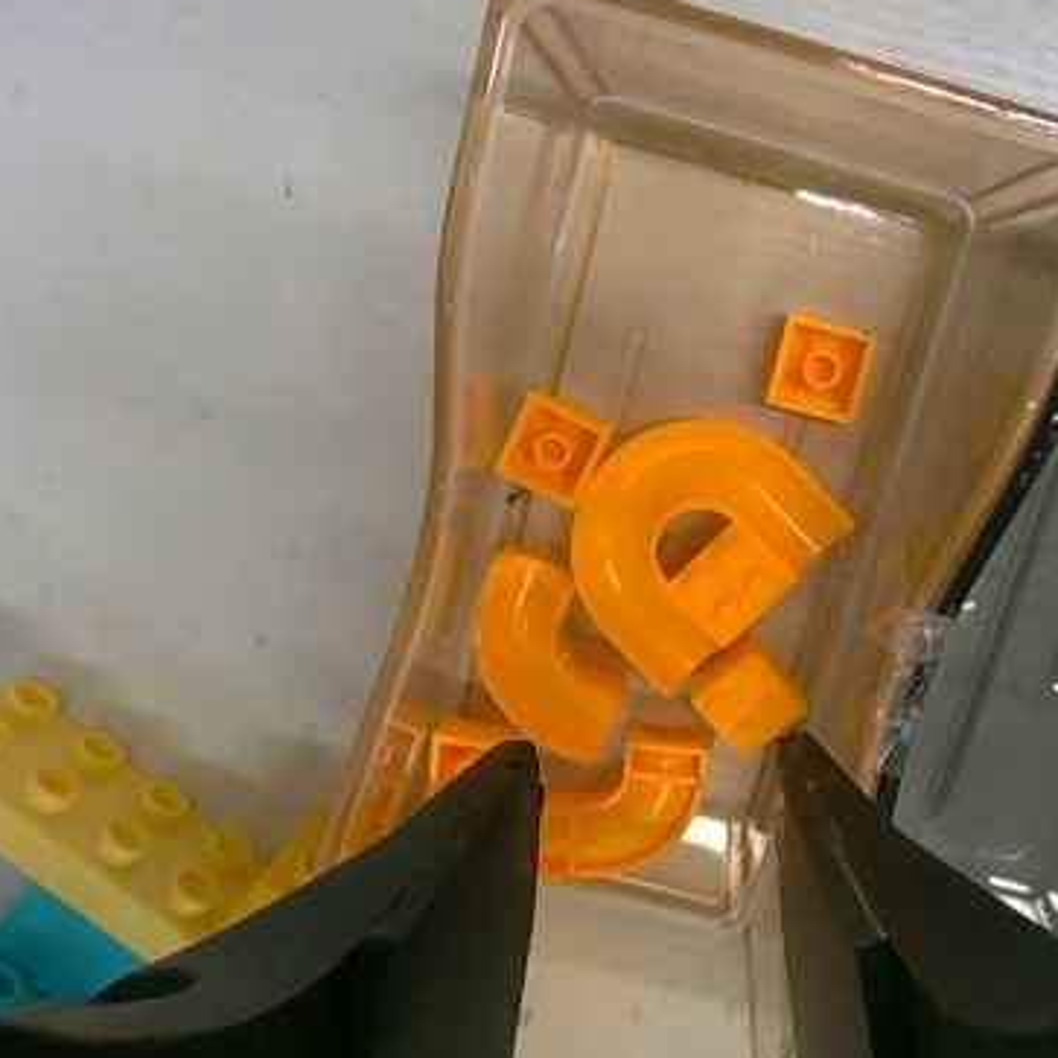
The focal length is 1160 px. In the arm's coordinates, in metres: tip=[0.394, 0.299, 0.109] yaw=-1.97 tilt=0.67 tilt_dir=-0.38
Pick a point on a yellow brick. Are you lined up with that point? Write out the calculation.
Yellow brick: at (33, 782)
Where the gripper would land if lowered straight down: (676, 648)
Error right in the picture ≈ -0.118 m
Error up in the picture ≈ -0.022 m
Picture right, in the arm's axes = (cos(yaw), sin(yaw)) = (cos(-1.97), sin(-1.97)) = (-0.389, -0.921)
Picture up, in the arm's axes = (-sin(yaw), cos(yaw)) = (0.921, -0.389)
Move = error right * picture right + error up * picture up = -0.118 * (-0.389, -0.921) + (-0.022) * (0.921, -0.389) = (0.026, 0.117) m
Goal = tip + move = (0.394, 0.299) + (0.026, 0.117) = (0.420, 0.416) m
Length of the move = sqrt(0.026^2 + 0.117^2) = 0.120 m
Lined up (within 0.02 m)? 0.120 >= 0.02, so no
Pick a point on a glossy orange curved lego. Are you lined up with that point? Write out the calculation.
Glossy orange curved lego: at (558, 695)
Where the gripper would land if lowered straight down: (676, 648)
Error right in the picture ≈ -0.023 m
Error up in the picture ≈ -0.010 m
Picture right, in the arm's axes = (cos(yaw), sin(yaw)) = (cos(-1.97), sin(-1.97)) = (-0.389, -0.921)
Picture up, in the arm's axes = (-sin(yaw), cos(yaw)) = (0.921, -0.389)
Move = error right * picture right + error up * picture up = -0.023 * (-0.389, -0.921) + (-0.010) * (0.921, -0.389) = (0.000, 0.025) m
Goal = tip + move = (0.394, 0.299) + (0.000, 0.025) = (0.394, 0.324) m
Length of the move = sqrt(0.000^2 + 0.025^2) = 0.025 m
Lined up (within 0.02 m)? 0.025 >= 0.02, so no
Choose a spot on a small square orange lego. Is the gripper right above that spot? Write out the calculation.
Small square orange lego: at (823, 359)
Where the gripper would land if lowered straight down: (676, 648)
Error right in the picture ≈ 0.026 m
Error up in the picture ≈ 0.051 m
Picture right, in the arm's axes = (cos(yaw), sin(yaw)) = (cos(-1.97), sin(-1.97)) = (-0.389, -0.921)
Picture up, in the arm's axes = (-sin(yaw), cos(yaw)) = (0.921, -0.389)
Move = error right * picture right + error up * picture up = 0.026 * (-0.389, -0.921) + 0.051 * (0.921, -0.389) = (0.037, -0.044) m
Goal = tip + move = (0.394, 0.299) + (0.037, -0.044) = (0.431, 0.255) m
Length of the move = sqrt(0.037^2 + (-0.044)^2) = 0.057 m
Lined up (within 0.02 m)? 0.057 >= 0.02, so no
